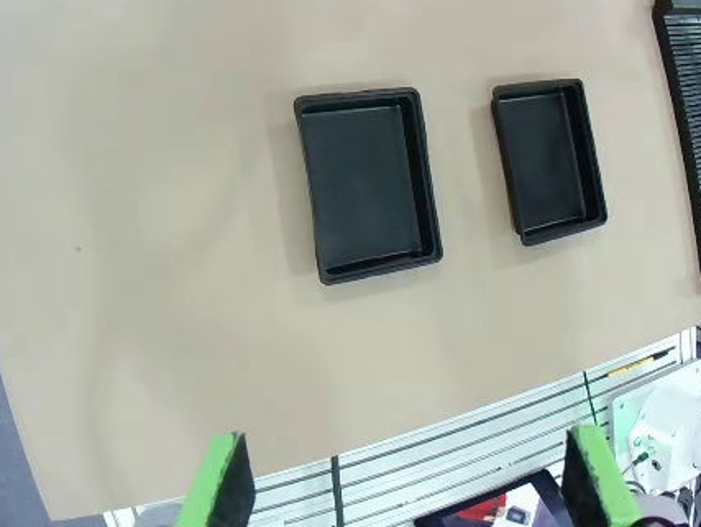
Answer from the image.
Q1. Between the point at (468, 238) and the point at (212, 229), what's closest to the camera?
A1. The point at (212, 229)

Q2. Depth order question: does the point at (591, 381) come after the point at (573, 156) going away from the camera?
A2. Yes

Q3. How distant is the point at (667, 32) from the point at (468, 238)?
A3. ~456 mm

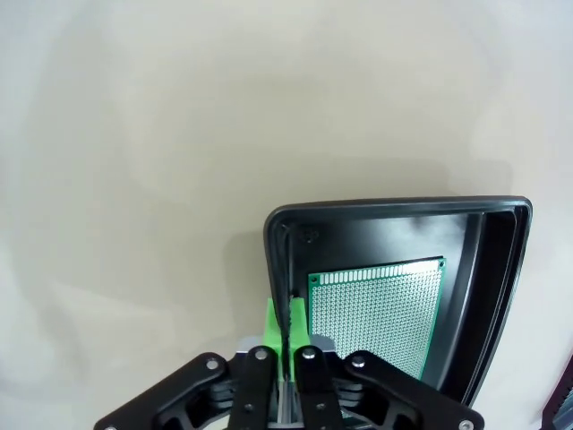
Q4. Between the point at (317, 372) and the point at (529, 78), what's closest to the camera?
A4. The point at (317, 372)

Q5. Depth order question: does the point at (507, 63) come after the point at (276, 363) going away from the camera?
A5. Yes

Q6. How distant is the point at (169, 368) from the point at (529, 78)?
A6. ~281 mm

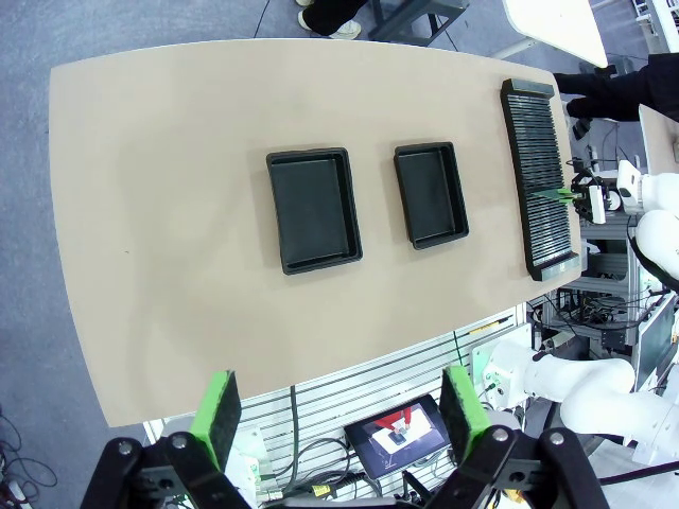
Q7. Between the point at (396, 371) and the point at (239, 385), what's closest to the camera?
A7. The point at (239, 385)

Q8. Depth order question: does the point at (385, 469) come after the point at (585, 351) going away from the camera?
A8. No

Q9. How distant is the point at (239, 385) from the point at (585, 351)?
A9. ~2740 mm

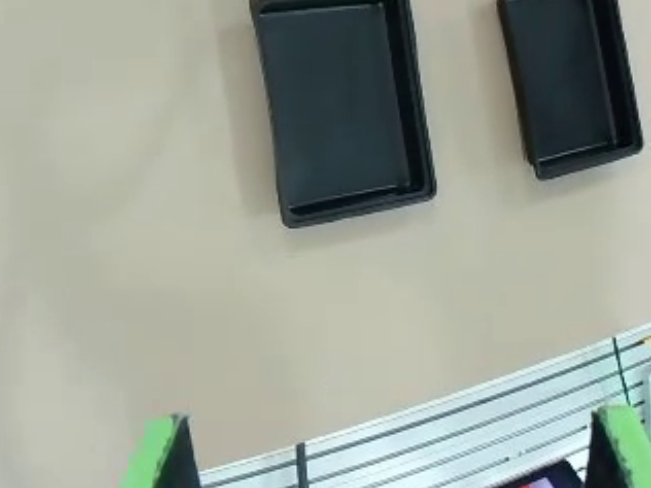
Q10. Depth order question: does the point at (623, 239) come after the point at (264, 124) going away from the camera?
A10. Yes

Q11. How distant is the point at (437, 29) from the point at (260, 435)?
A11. ~395 mm

